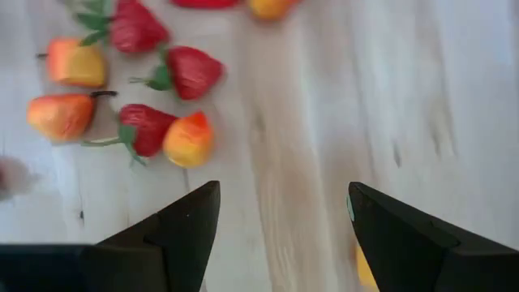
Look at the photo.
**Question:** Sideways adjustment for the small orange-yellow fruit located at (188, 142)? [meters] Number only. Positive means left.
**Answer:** 0.051

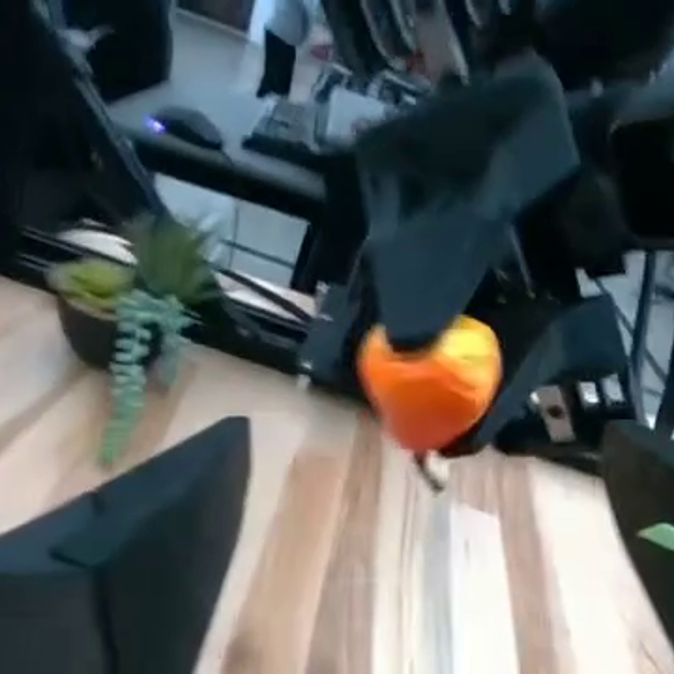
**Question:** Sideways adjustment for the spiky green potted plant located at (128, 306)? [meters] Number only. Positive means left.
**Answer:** 0.194

